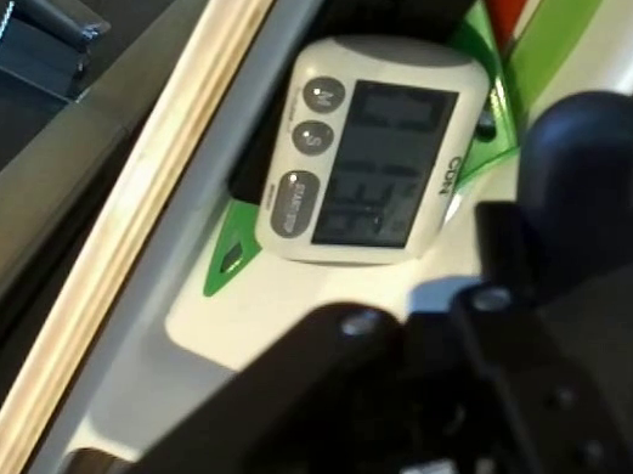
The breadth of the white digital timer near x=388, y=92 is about 61mm.
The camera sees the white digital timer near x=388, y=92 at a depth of 268mm.
